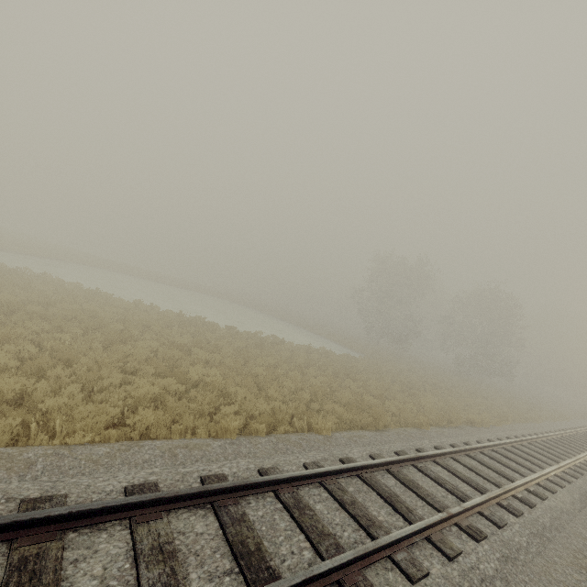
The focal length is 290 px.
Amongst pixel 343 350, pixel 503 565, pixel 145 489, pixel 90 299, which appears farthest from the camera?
pixel 343 350

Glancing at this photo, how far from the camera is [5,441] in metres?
4.84

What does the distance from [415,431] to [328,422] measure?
394 cm

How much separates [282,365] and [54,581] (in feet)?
38.5

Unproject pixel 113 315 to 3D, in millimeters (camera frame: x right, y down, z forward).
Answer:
(-8918, 1067, 14523)

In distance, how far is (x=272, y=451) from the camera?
20.9ft

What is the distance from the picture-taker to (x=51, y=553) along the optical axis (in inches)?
115

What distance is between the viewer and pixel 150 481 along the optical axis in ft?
14.1

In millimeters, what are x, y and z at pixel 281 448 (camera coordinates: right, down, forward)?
(-280, 3493, 6633)

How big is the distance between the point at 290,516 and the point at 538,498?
7.65 meters

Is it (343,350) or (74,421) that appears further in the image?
(343,350)

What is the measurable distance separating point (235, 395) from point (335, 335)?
3264 centimetres

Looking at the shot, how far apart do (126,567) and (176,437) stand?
10.4 ft

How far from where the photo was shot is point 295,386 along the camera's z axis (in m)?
12.1

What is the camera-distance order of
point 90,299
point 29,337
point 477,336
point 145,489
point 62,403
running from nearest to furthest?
point 145,489 < point 62,403 < point 29,337 < point 90,299 < point 477,336

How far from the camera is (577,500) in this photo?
340 inches

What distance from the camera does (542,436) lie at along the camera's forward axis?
14500 millimetres

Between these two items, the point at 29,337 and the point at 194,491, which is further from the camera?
the point at 29,337

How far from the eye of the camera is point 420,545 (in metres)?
4.70

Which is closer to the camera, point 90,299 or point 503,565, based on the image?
point 503,565

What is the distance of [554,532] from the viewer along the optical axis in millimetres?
6570
